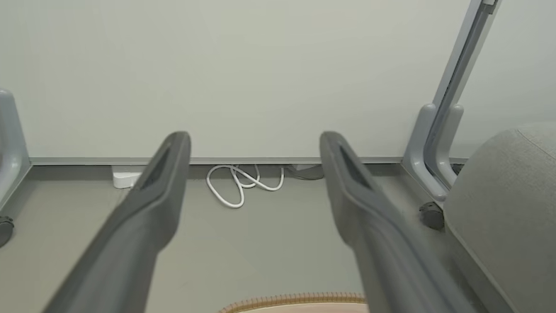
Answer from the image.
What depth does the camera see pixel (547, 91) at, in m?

0.89 m

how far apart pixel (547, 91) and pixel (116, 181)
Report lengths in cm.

111 cm

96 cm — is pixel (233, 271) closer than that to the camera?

yep

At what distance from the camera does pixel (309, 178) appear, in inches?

37 in

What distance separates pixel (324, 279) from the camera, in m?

0.69 m

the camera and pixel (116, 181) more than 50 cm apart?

yep

